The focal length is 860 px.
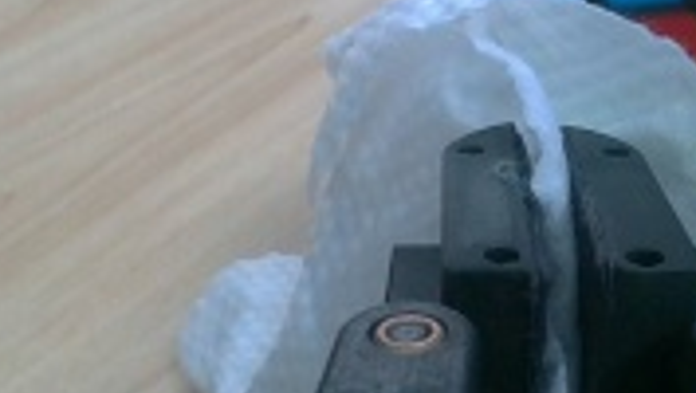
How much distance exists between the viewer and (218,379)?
0.556ft

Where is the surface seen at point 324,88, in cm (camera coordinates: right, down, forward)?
(-0.6, -2.9, 22.9)

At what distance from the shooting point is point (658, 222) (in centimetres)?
7.1

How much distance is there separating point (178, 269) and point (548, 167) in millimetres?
130

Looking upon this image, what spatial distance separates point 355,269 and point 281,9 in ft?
0.515

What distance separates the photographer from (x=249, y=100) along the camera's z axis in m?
0.228

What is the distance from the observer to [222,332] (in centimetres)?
17.5

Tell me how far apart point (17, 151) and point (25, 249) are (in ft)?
0.101

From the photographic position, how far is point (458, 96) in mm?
94

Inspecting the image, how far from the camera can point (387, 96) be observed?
99 millimetres

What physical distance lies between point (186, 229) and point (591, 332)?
14.3cm

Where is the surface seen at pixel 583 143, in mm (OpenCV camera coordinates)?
(24, -5, 86)

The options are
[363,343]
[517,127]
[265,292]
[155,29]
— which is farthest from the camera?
[155,29]

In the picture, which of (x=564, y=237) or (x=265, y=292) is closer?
(x=564, y=237)

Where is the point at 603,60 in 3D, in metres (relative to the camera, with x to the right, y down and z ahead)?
(0.028, -0.015, 0.092)

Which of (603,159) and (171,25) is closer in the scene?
(603,159)

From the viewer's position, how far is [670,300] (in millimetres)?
66

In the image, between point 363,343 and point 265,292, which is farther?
point 265,292

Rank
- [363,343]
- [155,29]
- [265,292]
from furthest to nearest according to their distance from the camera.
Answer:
[155,29] → [265,292] → [363,343]

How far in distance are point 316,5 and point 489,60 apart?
0.546 feet

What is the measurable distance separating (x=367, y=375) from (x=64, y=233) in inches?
6.14

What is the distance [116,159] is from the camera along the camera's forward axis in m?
0.218

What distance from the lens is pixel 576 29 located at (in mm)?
92
